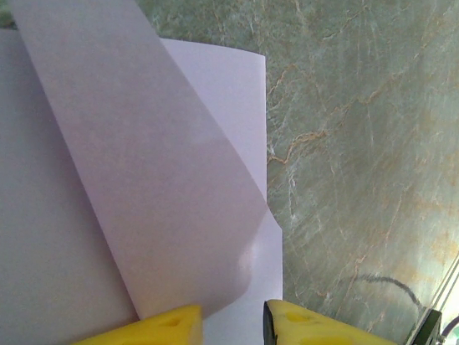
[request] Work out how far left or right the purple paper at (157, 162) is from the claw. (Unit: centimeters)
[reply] Probably 1.8 cm to the left.
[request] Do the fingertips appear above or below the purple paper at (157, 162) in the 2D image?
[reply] The fingertips appear below the purple paper at (157, 162) in the 2D image.
